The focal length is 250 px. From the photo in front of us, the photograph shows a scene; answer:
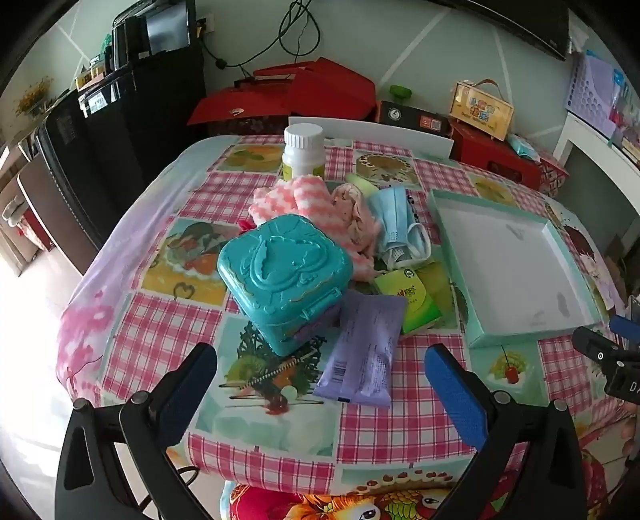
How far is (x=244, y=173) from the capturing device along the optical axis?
378mm

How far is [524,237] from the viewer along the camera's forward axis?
314 mm

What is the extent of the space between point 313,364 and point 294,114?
0.562 meters

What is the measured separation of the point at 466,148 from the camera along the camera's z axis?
500mm

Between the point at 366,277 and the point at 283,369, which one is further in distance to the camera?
the point at 366,277

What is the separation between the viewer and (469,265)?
0.269 m

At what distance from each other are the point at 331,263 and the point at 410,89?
0.817 meters

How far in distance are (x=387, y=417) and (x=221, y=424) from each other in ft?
0.449

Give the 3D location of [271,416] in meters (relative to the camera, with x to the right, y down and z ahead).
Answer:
(-0.039, 0.114, 0.173)

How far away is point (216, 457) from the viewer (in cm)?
14.5

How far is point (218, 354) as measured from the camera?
0.674 feet

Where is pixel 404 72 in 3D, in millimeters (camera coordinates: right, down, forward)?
(281, -665, 564)

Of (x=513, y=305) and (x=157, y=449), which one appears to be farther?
(x=513, y=305)

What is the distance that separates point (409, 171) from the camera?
16.01 inches

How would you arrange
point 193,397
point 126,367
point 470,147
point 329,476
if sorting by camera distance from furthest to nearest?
point 470,147 → point 126,367 → point 329,476 → point 193,397

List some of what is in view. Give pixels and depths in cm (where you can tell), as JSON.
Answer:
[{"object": "hard teal case", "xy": [284, 280], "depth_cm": 15.1}, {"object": "pink-and-white cloth", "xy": [294, 196]}, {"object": "purple wipes pack", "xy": [362, 352], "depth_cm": 19.4}, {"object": "blue mask", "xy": [396, 224], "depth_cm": 23.8}, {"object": "green tissue pack", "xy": [412, 298], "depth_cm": 21.8}, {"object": "white bottle", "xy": [302, 154], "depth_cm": 28.2}]

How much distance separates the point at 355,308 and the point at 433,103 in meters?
0.832

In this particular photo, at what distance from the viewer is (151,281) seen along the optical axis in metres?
0.242
